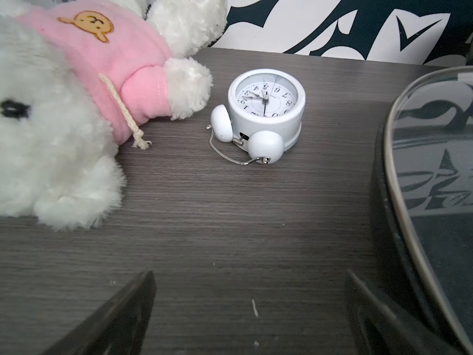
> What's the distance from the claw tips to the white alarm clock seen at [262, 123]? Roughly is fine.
13 centimeters.
